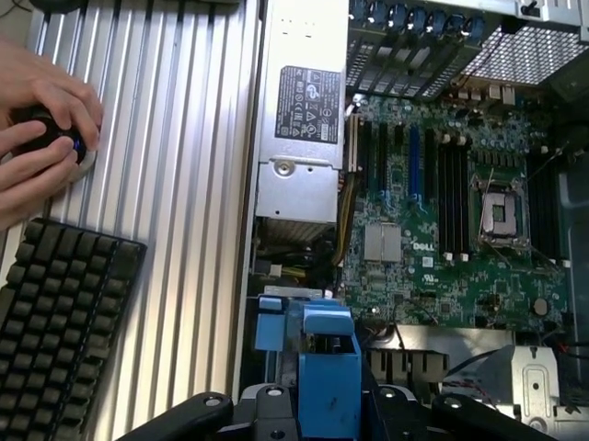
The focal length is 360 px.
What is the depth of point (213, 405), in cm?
9.0
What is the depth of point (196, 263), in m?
0.425
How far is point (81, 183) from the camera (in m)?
0.424
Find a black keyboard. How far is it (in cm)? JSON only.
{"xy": [64, 296], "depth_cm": 36.9}
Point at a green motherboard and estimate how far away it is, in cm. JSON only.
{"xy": [440, 268], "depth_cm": 43.3}
